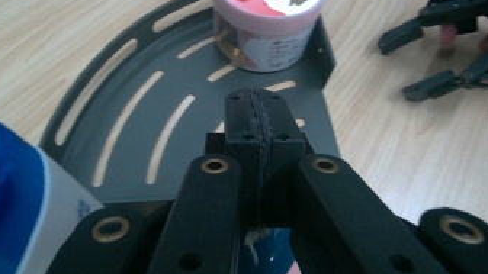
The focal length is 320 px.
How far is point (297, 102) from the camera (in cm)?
28.2
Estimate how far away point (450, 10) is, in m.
0.273
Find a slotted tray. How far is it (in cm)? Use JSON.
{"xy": [140, 109], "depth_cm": 27.4}
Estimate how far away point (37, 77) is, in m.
0.289
